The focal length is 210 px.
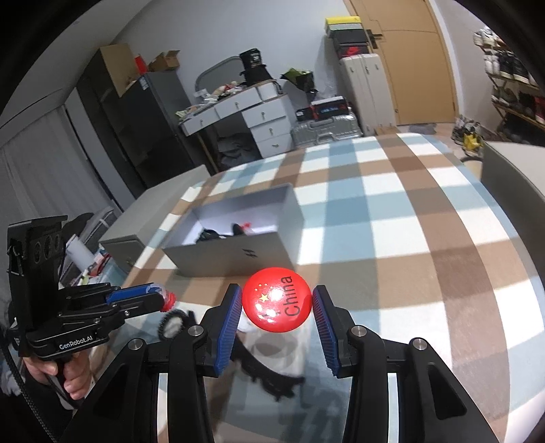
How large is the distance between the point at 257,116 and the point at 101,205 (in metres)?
2.71

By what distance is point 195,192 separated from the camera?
593 millimetres

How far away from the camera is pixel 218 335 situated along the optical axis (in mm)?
76

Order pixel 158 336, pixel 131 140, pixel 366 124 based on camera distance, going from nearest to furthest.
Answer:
pixel 158 336, pixel 366 124, pixel 131 140

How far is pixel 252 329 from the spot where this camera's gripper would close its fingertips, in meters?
0.10

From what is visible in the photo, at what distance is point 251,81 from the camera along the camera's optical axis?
1.35m

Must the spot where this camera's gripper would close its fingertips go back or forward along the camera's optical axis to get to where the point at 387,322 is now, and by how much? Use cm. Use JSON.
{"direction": "forward", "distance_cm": 2.5}

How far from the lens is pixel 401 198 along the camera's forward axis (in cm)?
26.5

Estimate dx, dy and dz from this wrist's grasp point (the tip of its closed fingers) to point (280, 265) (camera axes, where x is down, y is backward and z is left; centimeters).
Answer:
(-0.3, -10.6, -0.1)

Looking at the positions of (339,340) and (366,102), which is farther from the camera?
(366,102)

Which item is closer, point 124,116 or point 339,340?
point 339,340

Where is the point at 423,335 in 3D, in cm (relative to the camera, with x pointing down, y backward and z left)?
(8.3, -13.0, -12.1)

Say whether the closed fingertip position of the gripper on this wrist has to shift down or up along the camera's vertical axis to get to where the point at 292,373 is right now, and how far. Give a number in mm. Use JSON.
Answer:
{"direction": "down", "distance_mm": 81}

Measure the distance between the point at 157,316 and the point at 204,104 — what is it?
1.83 m

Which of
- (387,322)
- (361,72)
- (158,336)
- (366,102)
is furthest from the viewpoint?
(366,102)

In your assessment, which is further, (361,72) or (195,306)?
(361,72)

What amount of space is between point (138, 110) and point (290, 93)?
1542mm

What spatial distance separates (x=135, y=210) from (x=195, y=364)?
0.77 metres

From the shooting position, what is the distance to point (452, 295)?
14.0 cm

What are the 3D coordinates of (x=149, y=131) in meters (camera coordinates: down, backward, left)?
(-1.074, -1.665, 1.325)

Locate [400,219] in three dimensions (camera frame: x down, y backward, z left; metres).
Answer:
(-0.021, -0.236, -0.155)

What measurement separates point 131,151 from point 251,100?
1.62 metres

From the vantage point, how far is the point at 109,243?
569 mm

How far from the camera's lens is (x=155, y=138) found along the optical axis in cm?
171.2

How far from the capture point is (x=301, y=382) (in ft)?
0.47

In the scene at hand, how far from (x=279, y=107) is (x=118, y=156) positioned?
214.6 centimetres

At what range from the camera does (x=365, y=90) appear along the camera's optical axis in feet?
3.71
